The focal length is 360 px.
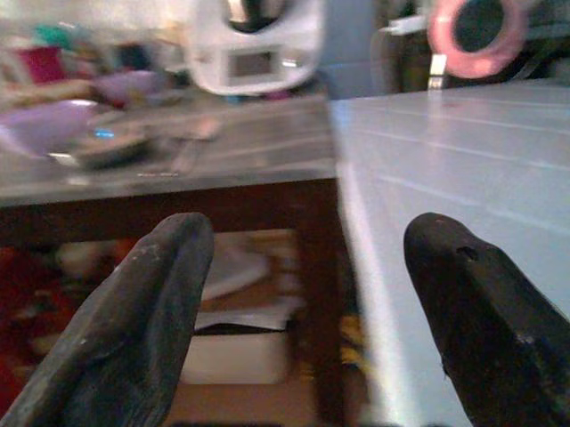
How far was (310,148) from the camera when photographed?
1.494 ft

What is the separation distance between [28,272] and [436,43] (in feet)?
3.645

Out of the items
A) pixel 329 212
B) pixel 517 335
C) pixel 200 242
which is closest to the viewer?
pixel 517 335

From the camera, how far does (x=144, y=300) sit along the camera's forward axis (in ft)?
0.205

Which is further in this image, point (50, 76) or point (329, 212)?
point (50, 76)

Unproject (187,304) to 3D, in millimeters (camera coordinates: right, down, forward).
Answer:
(-21, 20, 77)

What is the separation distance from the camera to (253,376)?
0.912 m

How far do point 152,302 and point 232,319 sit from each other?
0.831m

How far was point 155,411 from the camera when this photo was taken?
0.218 feet

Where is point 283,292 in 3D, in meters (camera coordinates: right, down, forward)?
(-0.011, 0.192, 0.876)

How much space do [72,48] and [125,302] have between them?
115.5cm

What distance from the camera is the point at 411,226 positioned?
3.97 inches

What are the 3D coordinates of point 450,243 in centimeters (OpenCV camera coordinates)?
(3.6, 0.7, 7.9)

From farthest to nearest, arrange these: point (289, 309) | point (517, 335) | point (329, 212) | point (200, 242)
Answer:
point (289, 309) > point (329, 212) > point (200, 242) > point (517, 335)

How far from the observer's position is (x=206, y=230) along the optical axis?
0.327 ft

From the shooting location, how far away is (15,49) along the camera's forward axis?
85.8cm

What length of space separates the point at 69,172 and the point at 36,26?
704 millimetres

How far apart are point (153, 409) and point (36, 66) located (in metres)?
1.076

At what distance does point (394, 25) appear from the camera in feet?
2.791

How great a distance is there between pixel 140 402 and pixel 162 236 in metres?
0.032

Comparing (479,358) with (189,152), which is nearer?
(479,358)

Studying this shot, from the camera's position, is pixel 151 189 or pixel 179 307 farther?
pixel 151 189

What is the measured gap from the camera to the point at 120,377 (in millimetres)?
57
